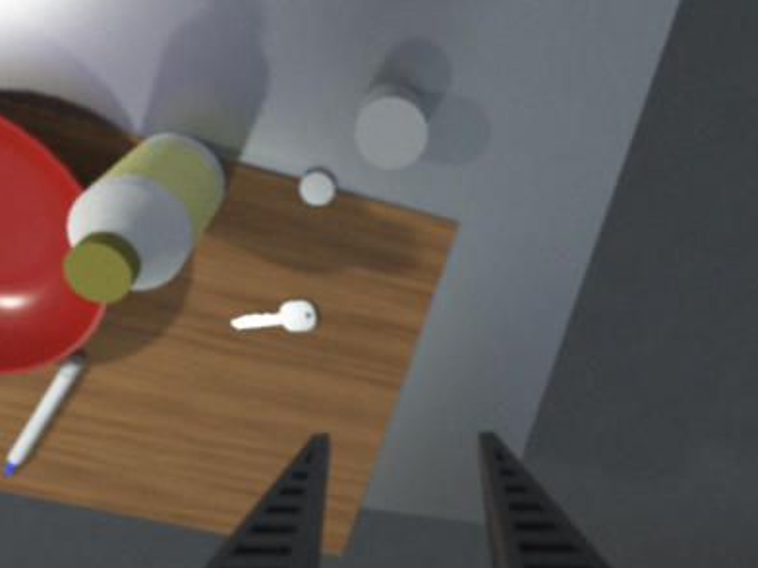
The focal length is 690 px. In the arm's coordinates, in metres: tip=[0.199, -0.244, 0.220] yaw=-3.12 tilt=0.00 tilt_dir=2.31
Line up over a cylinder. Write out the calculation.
Cylinder: pixel (391, 126)
Where the gripper would land: (399, 126)
Offset right in the picture: about -0.004 m
Offset up in the picture: about 0.000 m
Picture right, in the arm's axes = (cos(yaw), sin(yaw)) = (cos(-3.12), sin(-3.12)) = (-1.000, -0.022)
Picture up, in the arm's axes = (-sin(yaw), cos(yaw)) = (0.022, -1.000)
Move = offset right * picture right + offset up * picture up = -0.004 * (-1.000, -0.022) + 0.000 * (0.022, -1.000) = (0.004, 0.000) m
Target = tip + move = (0.199, -0.244) + (0.004, 0.000) = (0.203, -0.244) m
Length of the move = sqrt(0.004^2 + 0.000^2) = 0.004 m
Lined up before moving (within 0.02 m)? 0.004 < 0.02, so yes
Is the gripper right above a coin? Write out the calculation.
Coin: pixel (318, 188)
Where the gripper would land: (399, 126)
Offset right in the picture: about -0.050 m
Offset up in the picture: about -0.045 m
Picture right, in the arm's axes = (cos(yaw), sin(yaw)) = (cos(-3.12), sin(-3.12)) = (-1.000, -0.022)
Picture up, in the arm's axes = (-sin(yaw), cos(yaw)) = (0.022, -1.000)
Move = offset right * picture right + offset up * picture up = -0.050 * (-1.000, -0.022) + (-0.045) * (0.022, -1.000) = (0.049, 0.046) m
Target = tip + move = (0.199, -0.244) + (0.049, 0.046) = (0.248, -0.198) m
Length of the move = sqrt(0.049^2 + 0.046^2) = 0.067 m
Lined up (within 0.02 m)? 0.067 >= 0.02, so no
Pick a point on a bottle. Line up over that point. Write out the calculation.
Bottle: pixel (142, 217)
Where the gripper would land: (399, 126)
Offset right in the picture: about -0.122 m
Offset up in the picture: about -0.023 m
Picture right, in the arm's axes = (cos(yaw), sin(yaw)) = (cos(-3.12), sin(-3.12)) = (-1.000, -0.022)
Picture up, in the arm's axes = (-sin(yaw), cos(yaw)) = (0.022, -1.000)
Move = offset right * picture right + offset up * picture up = -0.122 * (-1.000, -0.022) + (-0.023) * (0.022, -1.000) = (0.121, 0.026) m
Target = tip + move = (0.199, -0.244) + (0.121, 0.026) = (0.320, -0.218) m
Length of the move = sqrt(0.121^2 + 0.026^2) = 0.124 m
Lined up before moving (within 0.02 m)? 0.124 >= 0.02, so no
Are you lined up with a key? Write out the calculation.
Key: pixel (287, 315)
Where the gripper would land: (399, 126)
Offset right in the picture: about -0.076 m
Offset up in the picture: about -0.134 m
Picture right, in the arm's axes = (cos(yaw), sin(yaw)) = (cos(-3.12), sin(-3.12)) = (-1.000, -0.022)
Picture up, in the arm's axes = (-sin(yaw), cos(yaw)) = (0.022, -1.000)
Move = offset right * picture right + offset up * picture up = -0.076 * (-1.000, -0.022) + (-0.134) * (0.022, -1.000) = (0.073, 0.136) m
Target = tip + move = (0.199, -0.244) + (0.073, 0.136) = (0.272, -0.108) m
Length of the move = sqrt(0.073^2 + 0.136^2) = 0.154 m
Lined up (within 0.02 m)? 0.154 >= 0.02, so no
